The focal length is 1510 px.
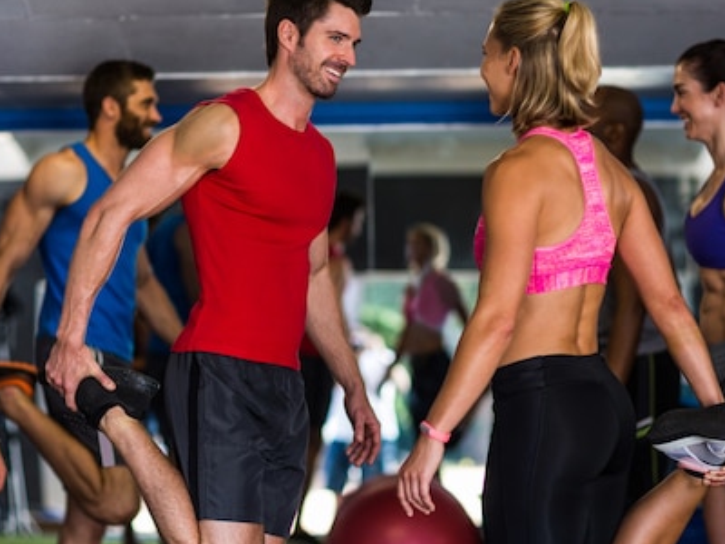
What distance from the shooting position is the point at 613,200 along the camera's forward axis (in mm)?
3193

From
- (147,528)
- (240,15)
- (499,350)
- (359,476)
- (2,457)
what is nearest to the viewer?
(499,350)

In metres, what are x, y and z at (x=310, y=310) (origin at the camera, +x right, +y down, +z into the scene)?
(-0.13, 0.10, 3.85)

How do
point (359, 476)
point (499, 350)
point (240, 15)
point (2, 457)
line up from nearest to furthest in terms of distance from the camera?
point (499, 350) < point (2, 457) < point (240, 15) < point (359, 476)

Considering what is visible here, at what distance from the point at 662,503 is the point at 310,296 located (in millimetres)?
1074

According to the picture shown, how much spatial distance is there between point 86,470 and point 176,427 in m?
1.48

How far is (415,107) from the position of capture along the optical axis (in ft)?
20.8

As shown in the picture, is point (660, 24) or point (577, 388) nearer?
point (577, 388)

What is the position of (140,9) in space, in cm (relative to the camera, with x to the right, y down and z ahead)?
(-77, -91, 528)

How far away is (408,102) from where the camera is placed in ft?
20.7

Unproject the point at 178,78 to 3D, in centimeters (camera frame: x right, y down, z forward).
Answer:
(-70, -73, 572)

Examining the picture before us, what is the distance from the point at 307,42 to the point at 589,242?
836 mm

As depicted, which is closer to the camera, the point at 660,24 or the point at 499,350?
the point at 499,350

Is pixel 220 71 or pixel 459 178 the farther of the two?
pixel 459 178

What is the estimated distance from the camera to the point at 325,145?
3616mm

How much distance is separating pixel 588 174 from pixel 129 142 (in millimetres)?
2263

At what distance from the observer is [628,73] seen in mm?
5689

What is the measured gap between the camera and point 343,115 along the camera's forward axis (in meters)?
6.34

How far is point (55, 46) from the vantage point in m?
5.45

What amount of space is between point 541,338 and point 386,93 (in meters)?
3.08

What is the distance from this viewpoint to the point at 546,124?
125 inches

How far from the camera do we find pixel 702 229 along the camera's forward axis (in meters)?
4.25

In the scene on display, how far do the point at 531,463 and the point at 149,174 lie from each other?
1041mm
